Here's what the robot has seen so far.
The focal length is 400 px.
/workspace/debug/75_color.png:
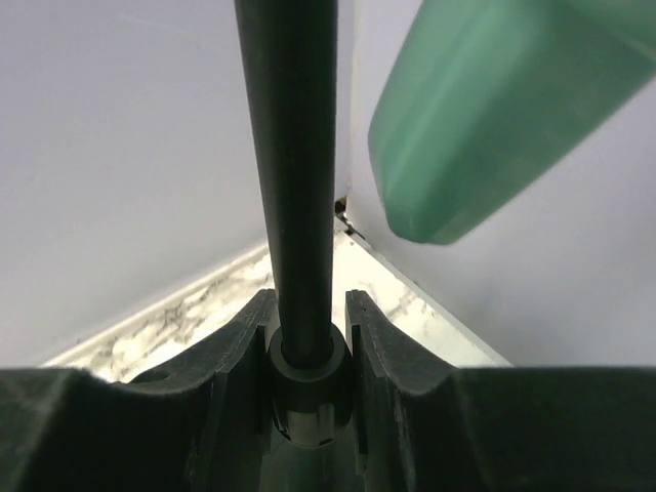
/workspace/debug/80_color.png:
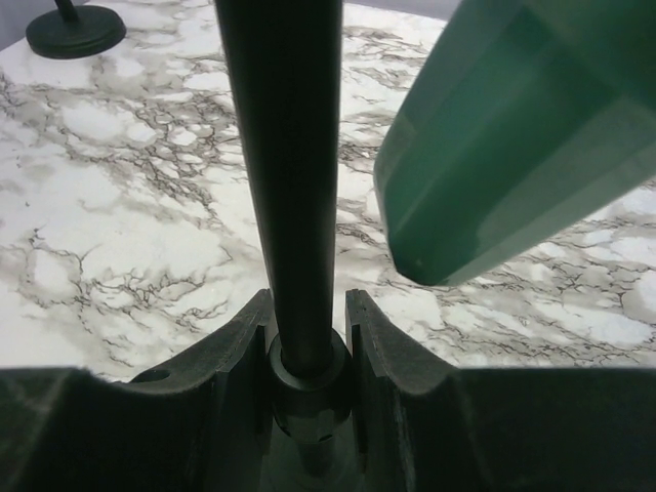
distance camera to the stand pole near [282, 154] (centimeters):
5.0
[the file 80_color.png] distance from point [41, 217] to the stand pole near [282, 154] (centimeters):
34.8
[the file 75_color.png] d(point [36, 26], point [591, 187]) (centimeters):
26.1
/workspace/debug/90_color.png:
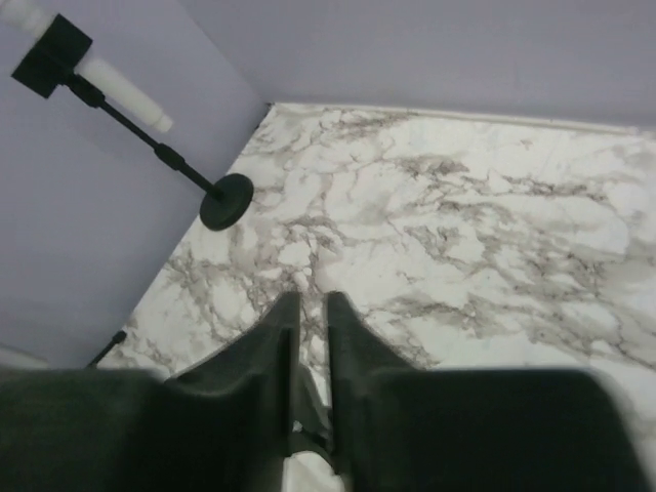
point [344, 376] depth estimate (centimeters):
7.3
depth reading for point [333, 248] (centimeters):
52.0
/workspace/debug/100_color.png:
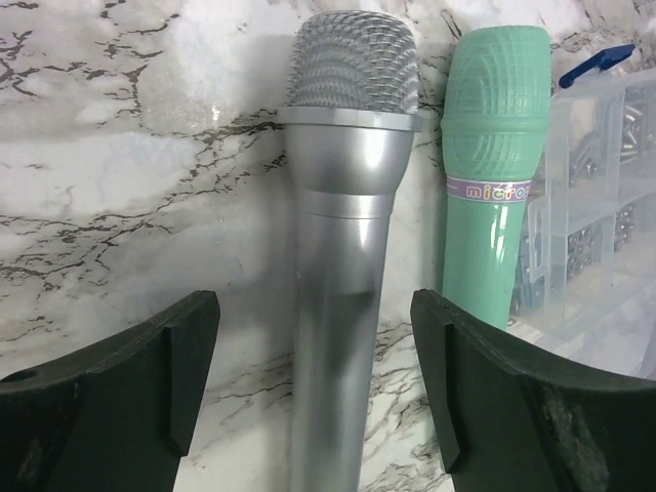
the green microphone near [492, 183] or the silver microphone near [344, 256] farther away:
green microphone
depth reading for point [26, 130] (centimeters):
11.6
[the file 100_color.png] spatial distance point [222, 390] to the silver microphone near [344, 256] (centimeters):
7.9
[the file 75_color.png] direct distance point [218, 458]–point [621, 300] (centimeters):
23.3
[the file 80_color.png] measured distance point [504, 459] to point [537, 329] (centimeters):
27.0
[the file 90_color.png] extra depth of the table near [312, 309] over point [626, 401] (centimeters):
19.2
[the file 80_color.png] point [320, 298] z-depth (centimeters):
7.7
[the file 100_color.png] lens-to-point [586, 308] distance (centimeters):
25.9
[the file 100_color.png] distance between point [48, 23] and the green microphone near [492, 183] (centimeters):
16.4
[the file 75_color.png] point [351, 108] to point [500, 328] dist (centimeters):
19.9
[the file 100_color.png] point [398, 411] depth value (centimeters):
22.3
